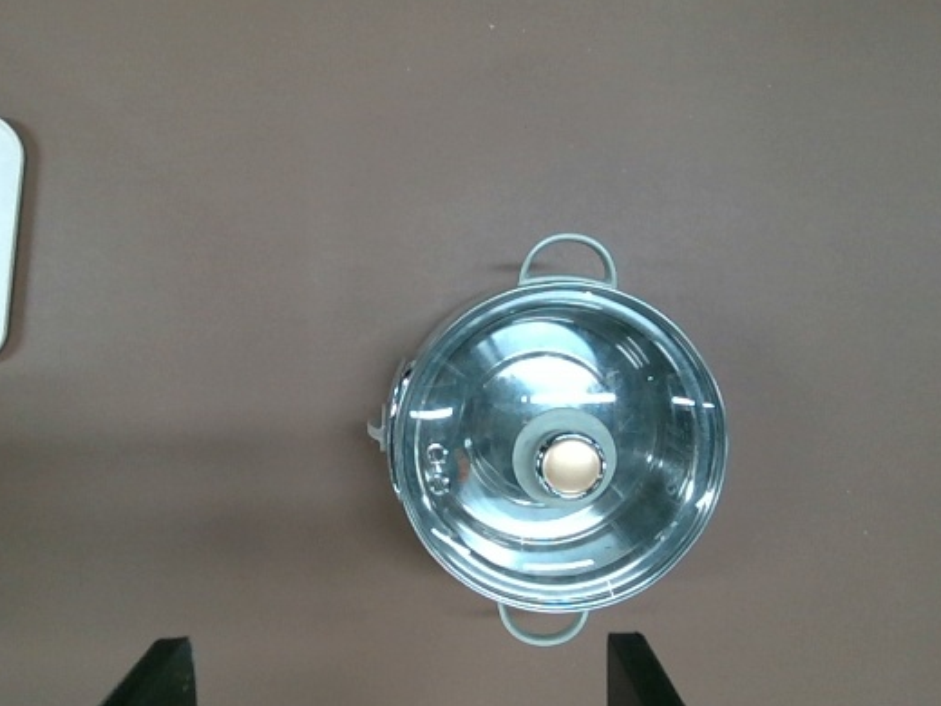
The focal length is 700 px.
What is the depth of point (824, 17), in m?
0.601
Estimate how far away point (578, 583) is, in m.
0.532
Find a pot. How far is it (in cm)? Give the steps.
Position in the image: (549, 433)
Edge pixels: (431, 551), (685, 338)
Apparent span = sqrt((685 - 431)**2 + (551 - 338)**2) = 331 px
Physical span ~ 24.0 cm
Distance = focal length * physical span / apparent span = 700 * 24.0 / 331 = 50.8 cm
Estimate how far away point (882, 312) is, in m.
0.625
